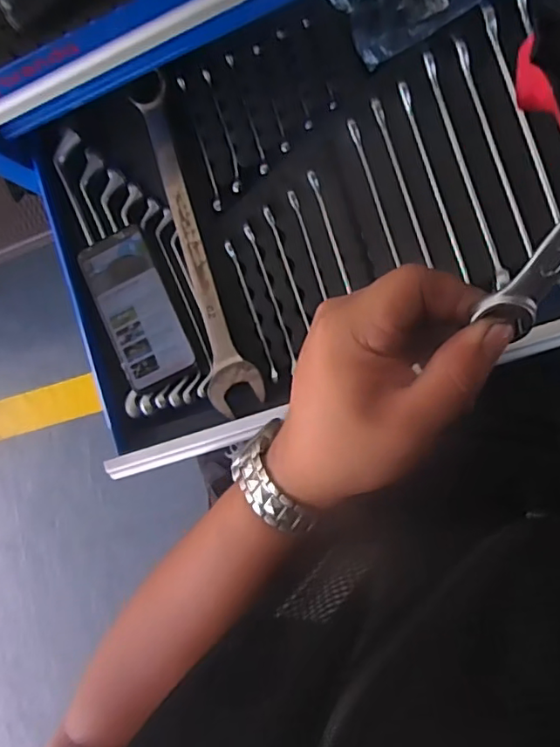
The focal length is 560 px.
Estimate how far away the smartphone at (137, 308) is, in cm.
57.9
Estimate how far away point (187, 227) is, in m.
0.549
